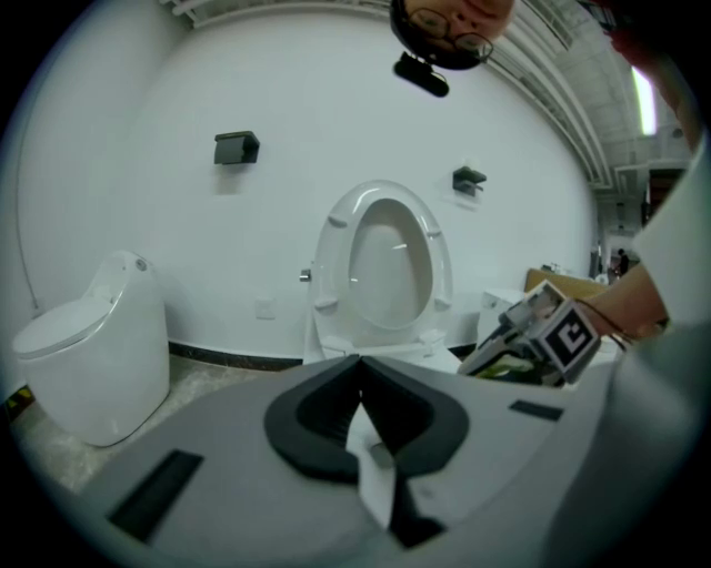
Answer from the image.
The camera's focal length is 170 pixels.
pixel [506, 274] farther than the dark skirting strip at [233, 358] by:
24.7 cm
camera range to pixel [302, 354]:
78.6 cm
pixel [506, 274]–the dark skirting strip at [233, 358] distance:
178.8 cm
